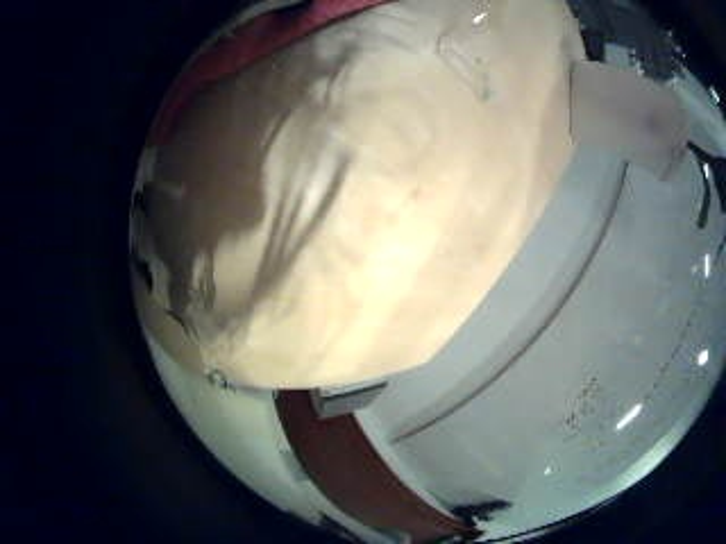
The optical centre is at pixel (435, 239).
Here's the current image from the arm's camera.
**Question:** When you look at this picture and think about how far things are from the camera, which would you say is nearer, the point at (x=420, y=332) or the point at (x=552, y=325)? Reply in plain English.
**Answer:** In the comparison between the point at (x=420, y=332) and the point at (x=552, y=325), the closer to the camera is the point at (x=420, y=332).

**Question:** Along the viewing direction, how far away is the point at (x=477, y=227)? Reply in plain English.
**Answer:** The point at (x=477, y=227) lies at roughly 17.3cm from the camera.

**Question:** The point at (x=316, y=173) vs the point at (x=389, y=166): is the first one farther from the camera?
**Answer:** no

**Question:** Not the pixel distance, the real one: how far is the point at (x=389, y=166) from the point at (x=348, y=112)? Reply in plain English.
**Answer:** The distance from the point at (x=389, y=166) to the point at (x=348, y=112) is 3.6cm.

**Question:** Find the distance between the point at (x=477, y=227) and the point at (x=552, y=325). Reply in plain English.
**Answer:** The real-world distance between the point at (x=477, y=227) and the point at (x=552, y=325) is approximately 65.6cm.

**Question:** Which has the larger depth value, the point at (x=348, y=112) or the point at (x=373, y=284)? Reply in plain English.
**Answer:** Between the point at (x=348, y=112) and the point at (x=373, y=284), the object deeper in the scene is the point at (x=373, y=284).

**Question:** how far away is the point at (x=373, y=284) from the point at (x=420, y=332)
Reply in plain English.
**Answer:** The distance from the point at (x=420, y=332) to the point at (x=373, y=284) is 13.5cm.

